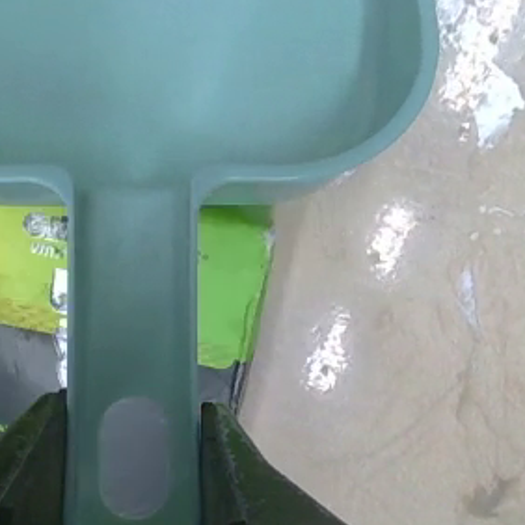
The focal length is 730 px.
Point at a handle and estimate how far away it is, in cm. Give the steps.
Location: (133, 492)
Endpoints: (69, 386), (194, 386)
Size in the image = 194 − 69 = 125 px
Physical size ≈ 2.4 cm
Depth = focal length × physical size / size in the image = 730 × 2.4 / 125 = 14.0 cm
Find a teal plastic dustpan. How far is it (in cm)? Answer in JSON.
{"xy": [123, 30], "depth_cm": 17.7}
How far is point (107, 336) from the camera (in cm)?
14.2
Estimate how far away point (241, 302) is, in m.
0.224
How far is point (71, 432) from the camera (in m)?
0.135
